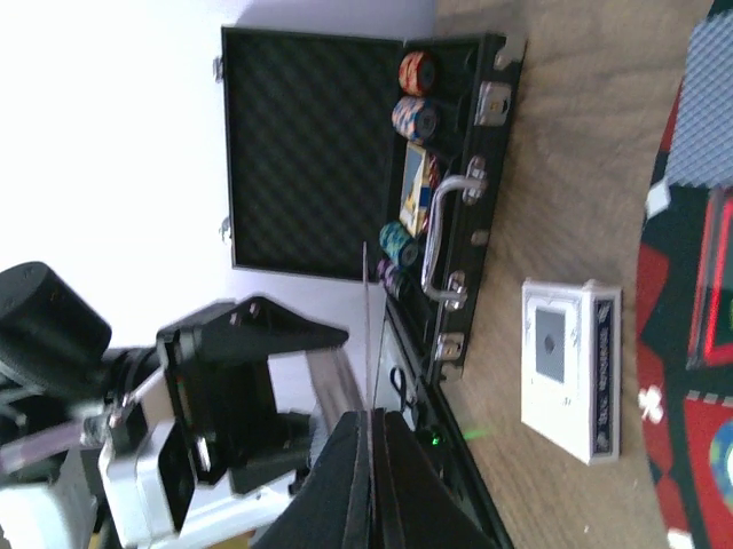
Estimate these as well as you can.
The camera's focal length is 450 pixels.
How far is the surface at (x=166, y=445) from me, looking through this camera?

Roughly 0.209 meters

Which object has the greater depth, the surface at (x=662, y=221) or the surface at (x=480, y=195)?

The surface at (x=480, y=195)

Does the surface at (x=434, y=364) or the surface at (x=526, y=375) sit farther from the camera?

The surface at (x=434, y=364)

Please report the distance between the lens and the surface at (x=712, y=328).

Roughly 0.170 meters

Now find how far the surface at (x=480, y=195) is from the surface at (x=712, y=328).

Roughly 0.192 meters

How far off is the surface at (x=529, y=96) from whoever took this picture?

Roughly 0.304 meters

